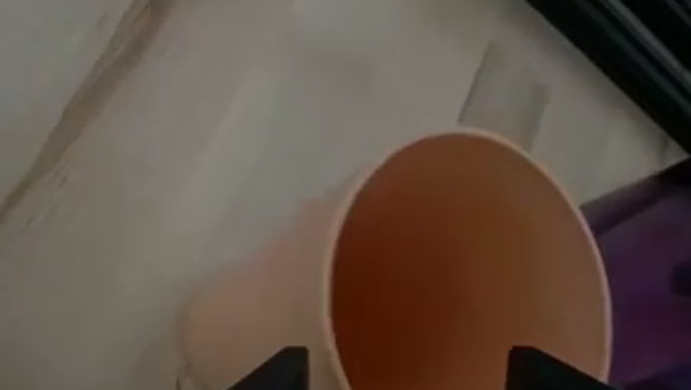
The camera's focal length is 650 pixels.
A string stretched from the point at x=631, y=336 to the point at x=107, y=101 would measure 18.6 centimeters.
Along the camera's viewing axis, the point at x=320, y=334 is 11.6 centimeters out.
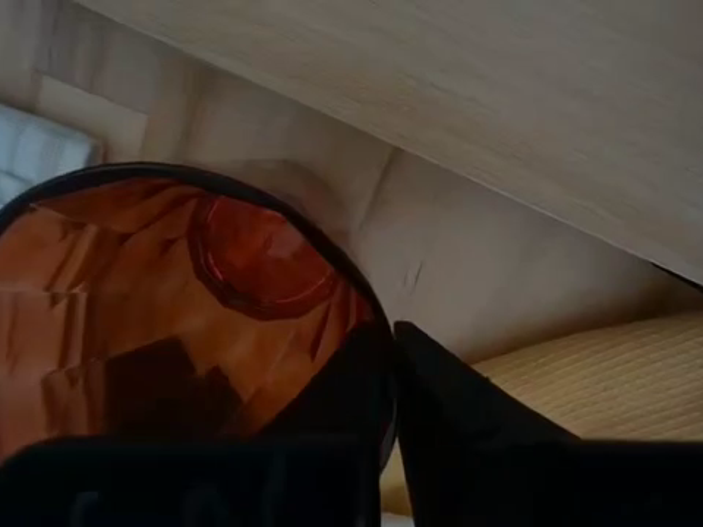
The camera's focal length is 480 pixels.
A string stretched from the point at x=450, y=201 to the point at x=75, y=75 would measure 15.3 centimeters.
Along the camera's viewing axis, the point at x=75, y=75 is 17.8 centimeters out.
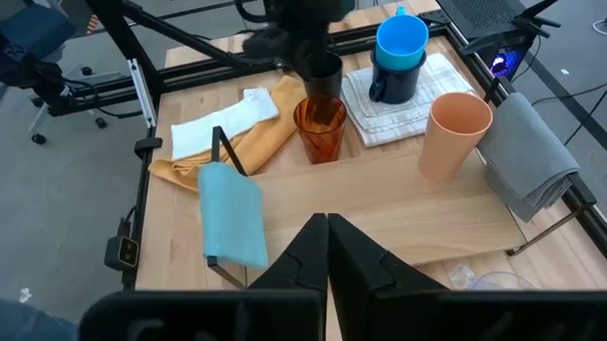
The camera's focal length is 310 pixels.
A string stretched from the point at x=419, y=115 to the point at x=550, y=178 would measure 30.2 centimeters.
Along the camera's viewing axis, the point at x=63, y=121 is 207.4 centimeters out.
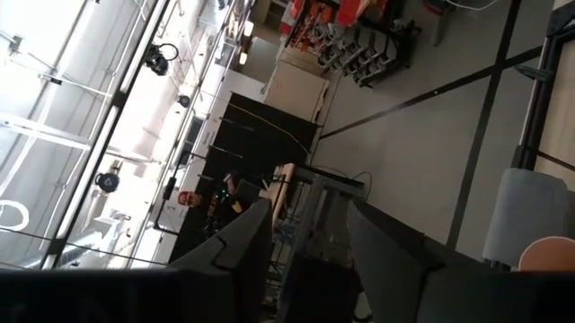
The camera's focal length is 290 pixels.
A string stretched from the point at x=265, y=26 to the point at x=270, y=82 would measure 112.3 centimeters.
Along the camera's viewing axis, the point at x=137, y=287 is 3.5 centimeters out.
